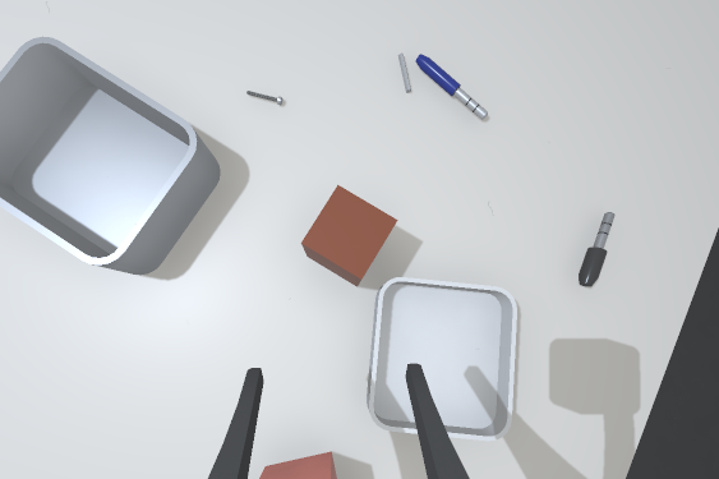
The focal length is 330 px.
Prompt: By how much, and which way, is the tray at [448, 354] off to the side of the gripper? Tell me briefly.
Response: Roughly 82 mm right for the tray at [448, 354].

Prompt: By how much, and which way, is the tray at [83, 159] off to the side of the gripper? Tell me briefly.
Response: Roughly 184 mm left for the tray at [83, 159].

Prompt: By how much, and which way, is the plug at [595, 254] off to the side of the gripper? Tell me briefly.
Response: Roughly 188 mm right for the plug at [595, 254].

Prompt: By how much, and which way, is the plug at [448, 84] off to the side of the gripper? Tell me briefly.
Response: Roughly 91 mm right for the plug at [448, 84].

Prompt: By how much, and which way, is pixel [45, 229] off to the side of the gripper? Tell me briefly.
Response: Roughly 175 mm left for pixel [45, 229].

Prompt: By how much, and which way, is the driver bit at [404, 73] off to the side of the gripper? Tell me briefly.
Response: Roughly 59 mm right for the driver bit at [404, 73].

